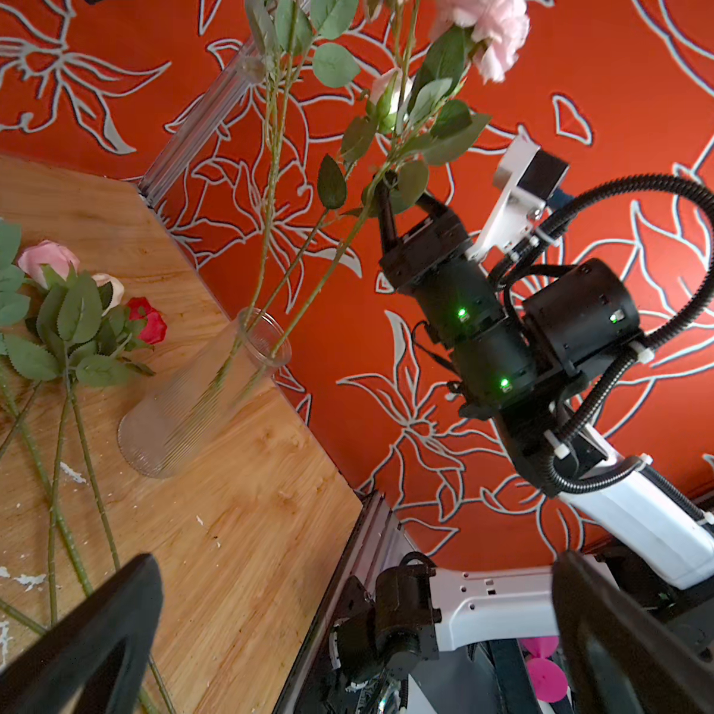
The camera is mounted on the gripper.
Are my finger tips less than 30 centimetres off from the vase? (Y/N) N
Left/right offset of the thin green stem @ <88, 462> with respect to the end effector, in cm? 26.1 centimetres to the left
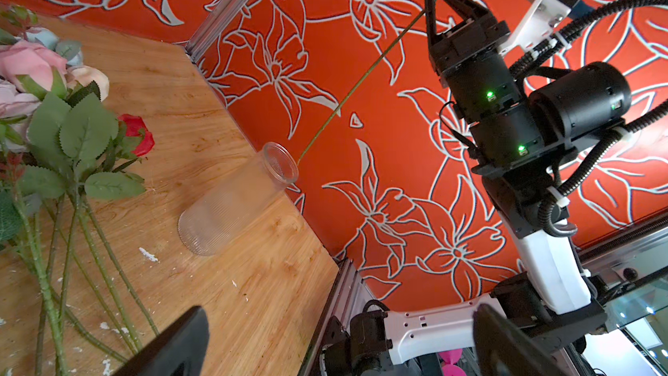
Are my finger tips less than 70 centimetres off from the pink bloom @ <30, 59>? (Y/N) Y
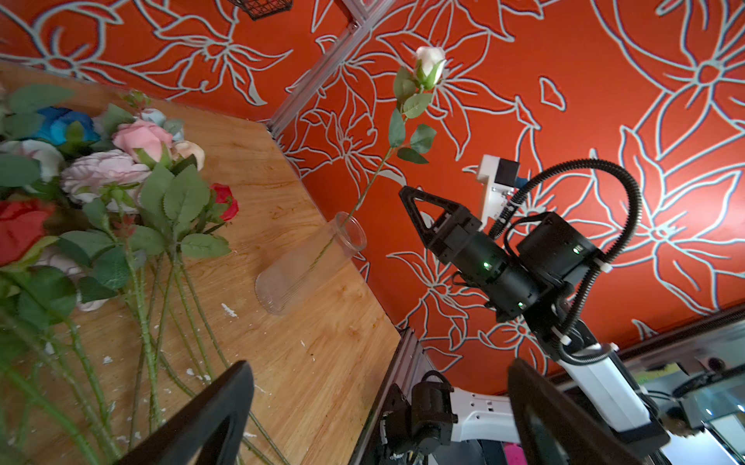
Are my finger tips less than 18 centimetres off from the pink bloom @ <141, 134>? (Y/N) N
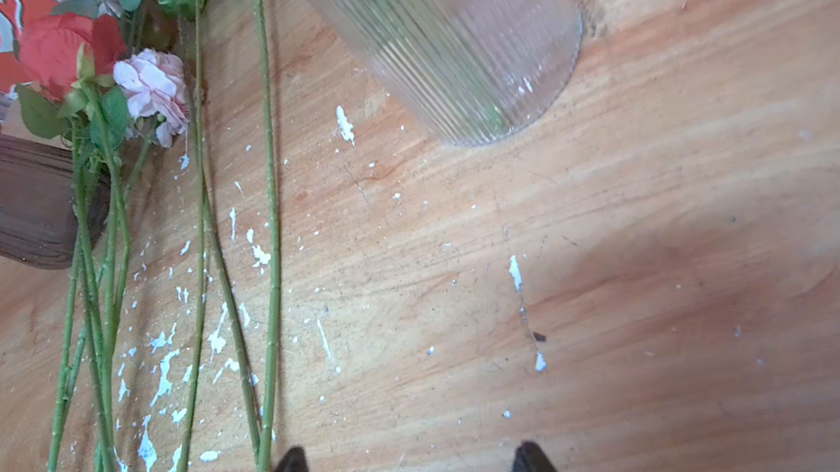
Are my finger tips less than 20 centimetres off from the frilly pink bloom @ <152, 73>? (Y/N) N
